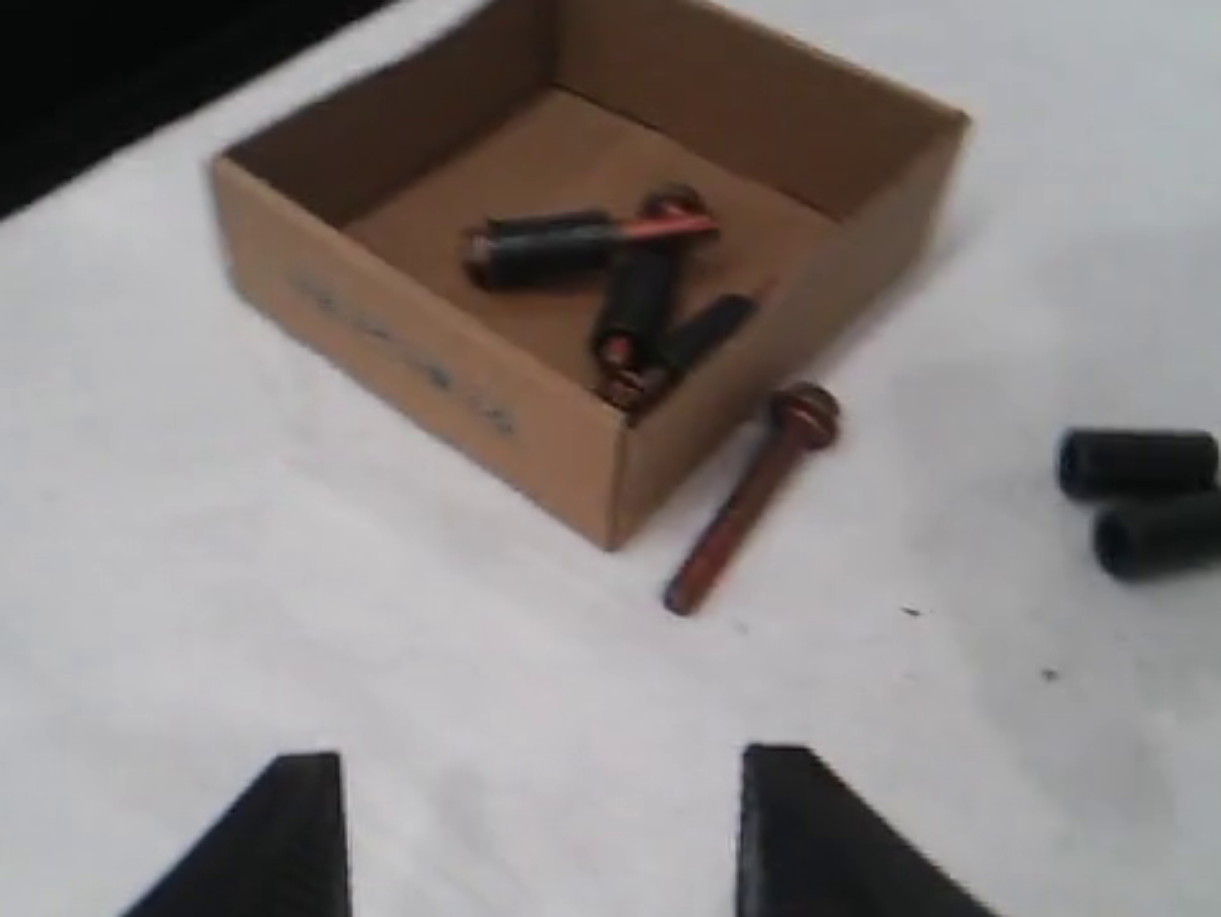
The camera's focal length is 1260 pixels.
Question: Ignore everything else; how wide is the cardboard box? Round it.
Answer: That'd be about 15 centimetres.

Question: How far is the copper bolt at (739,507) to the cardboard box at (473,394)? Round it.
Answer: approx 7 centimetres

